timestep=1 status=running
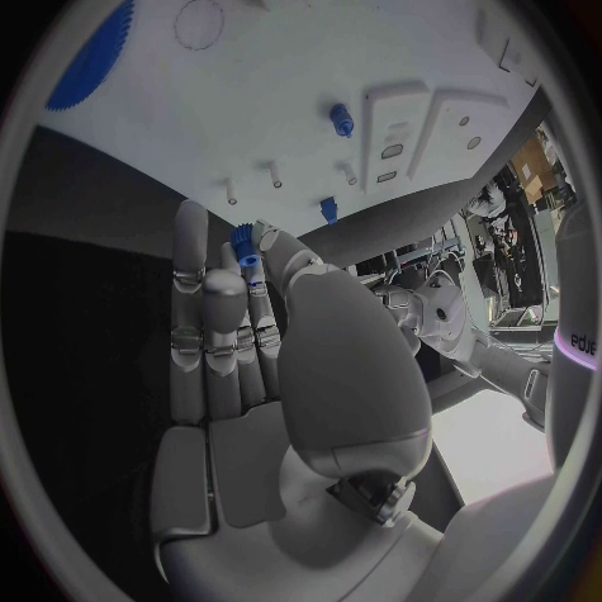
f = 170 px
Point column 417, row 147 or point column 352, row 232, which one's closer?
Point column 417, row 147.

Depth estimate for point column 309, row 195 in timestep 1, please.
~186 millimeters.

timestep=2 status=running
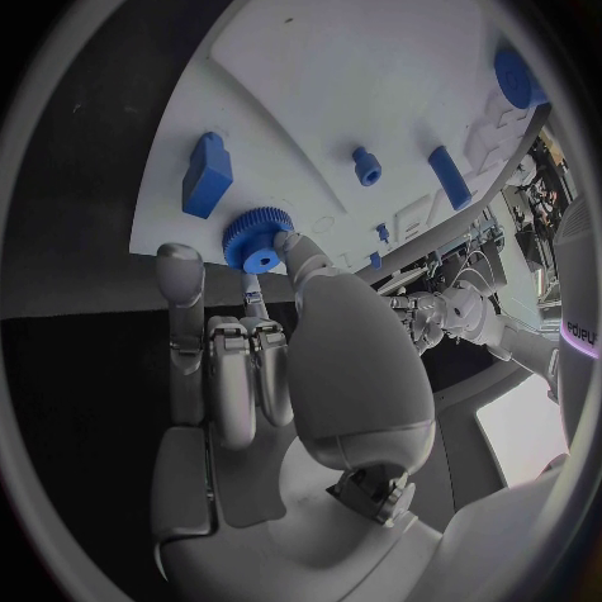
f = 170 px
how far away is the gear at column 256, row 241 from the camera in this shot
~112 millimeters.

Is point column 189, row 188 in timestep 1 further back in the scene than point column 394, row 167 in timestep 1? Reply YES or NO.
NO.

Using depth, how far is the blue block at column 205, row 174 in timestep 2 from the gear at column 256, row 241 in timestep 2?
~66 millimeters.

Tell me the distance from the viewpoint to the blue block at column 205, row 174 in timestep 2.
~45 millimeters.

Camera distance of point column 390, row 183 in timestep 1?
~182 millimeters.

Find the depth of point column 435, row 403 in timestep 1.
~1979 millimeters.

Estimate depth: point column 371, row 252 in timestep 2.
~299 millimeters.

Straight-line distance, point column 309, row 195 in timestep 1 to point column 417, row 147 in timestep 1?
~132 millimeters.

